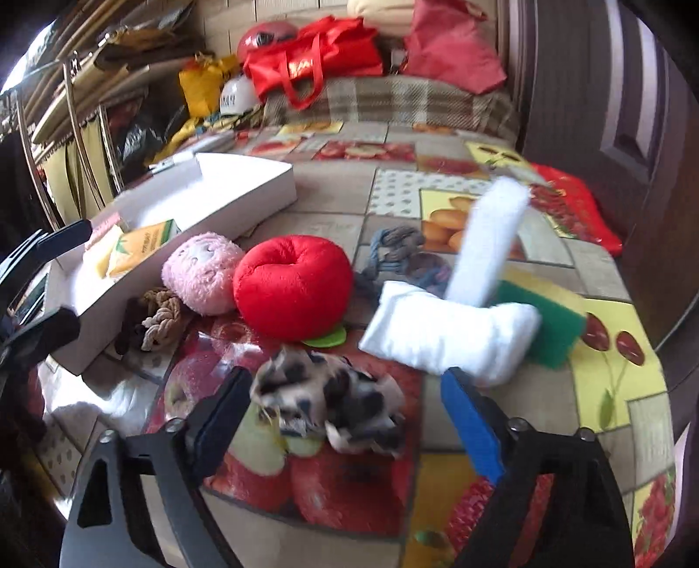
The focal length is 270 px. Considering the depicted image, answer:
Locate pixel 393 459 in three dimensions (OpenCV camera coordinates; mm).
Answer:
(23, 77, 109)

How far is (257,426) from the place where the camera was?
0.407 ft

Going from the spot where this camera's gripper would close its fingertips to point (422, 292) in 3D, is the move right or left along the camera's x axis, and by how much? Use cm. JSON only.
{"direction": "right", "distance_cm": 3.7}

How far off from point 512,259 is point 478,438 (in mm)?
184

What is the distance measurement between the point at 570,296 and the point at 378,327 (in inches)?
4.46

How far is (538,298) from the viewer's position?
0.117 meters

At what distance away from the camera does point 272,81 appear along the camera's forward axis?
565 mm

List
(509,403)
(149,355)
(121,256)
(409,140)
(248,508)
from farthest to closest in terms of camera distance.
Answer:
(409,140)
(121,256)
(149,355)
(509,403)
(248,508)

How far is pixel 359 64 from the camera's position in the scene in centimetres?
53.1

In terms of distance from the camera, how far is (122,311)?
162 millimetres

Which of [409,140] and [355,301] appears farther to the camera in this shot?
[409,140]

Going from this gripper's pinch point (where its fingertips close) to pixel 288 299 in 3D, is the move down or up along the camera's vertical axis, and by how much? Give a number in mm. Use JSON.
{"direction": "up", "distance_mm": 35}

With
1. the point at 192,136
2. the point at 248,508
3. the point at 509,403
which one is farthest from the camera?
the point at 192,136

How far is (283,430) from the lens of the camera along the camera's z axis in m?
0.117

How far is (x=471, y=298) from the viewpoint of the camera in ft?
0.418

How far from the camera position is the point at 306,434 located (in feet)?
0.378

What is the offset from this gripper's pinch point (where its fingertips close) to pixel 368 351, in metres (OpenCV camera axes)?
(0.011, -0.008, 0.009)

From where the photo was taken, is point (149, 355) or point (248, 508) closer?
point (248, 508)

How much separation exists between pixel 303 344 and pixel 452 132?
0.577 metres

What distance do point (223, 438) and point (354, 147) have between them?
454 millimetres

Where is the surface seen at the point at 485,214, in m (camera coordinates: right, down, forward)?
(0.059, -0.035, 0.100)

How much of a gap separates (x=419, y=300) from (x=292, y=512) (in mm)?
121

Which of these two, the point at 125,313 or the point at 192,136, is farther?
the point at 192,136

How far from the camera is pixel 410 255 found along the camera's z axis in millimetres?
164

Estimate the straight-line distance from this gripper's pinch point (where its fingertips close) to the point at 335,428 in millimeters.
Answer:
35

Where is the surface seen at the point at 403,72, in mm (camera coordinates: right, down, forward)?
(168, -655, 573)

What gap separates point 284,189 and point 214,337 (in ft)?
0.559
